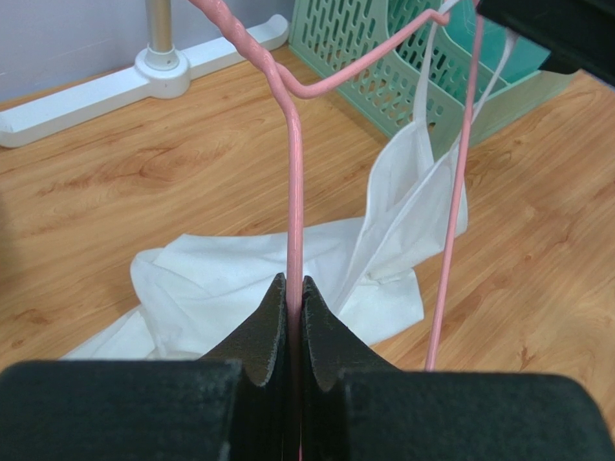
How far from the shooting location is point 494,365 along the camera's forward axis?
1.166 ft

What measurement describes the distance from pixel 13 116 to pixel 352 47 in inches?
13.76

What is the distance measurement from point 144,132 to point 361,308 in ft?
0.92

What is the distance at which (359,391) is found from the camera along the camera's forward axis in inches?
1.30

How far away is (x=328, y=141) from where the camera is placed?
0.47m

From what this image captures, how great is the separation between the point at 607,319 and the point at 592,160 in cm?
23.9

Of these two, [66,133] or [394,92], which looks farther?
[394,92]

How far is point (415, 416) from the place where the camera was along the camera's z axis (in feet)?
0.10

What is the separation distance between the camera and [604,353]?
15.12 inches

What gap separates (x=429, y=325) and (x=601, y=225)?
272mm

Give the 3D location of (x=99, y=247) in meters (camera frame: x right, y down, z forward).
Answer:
(-0.174, 0.015, 0.345)

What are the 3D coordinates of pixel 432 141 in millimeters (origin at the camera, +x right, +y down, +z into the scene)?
(133, -95, 449)

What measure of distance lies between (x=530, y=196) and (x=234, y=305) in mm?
369

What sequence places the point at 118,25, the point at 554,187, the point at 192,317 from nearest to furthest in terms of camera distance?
1. the point at 192,317
2. the point at 118,25
3. the point at 554,187

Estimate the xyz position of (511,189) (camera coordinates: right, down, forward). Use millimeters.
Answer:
(235, -48, 487)

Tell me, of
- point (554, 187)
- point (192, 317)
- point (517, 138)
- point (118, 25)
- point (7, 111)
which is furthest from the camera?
point (517, 138)

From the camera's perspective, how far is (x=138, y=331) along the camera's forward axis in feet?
0.94

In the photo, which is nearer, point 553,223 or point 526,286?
point 526,286

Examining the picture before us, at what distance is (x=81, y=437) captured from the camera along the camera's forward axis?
30 millimetres

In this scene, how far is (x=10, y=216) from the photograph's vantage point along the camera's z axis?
1.132 ft

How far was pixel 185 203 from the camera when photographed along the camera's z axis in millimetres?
387

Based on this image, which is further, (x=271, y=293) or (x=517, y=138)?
(x=517, y=138)

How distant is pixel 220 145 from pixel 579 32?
322 millimetres
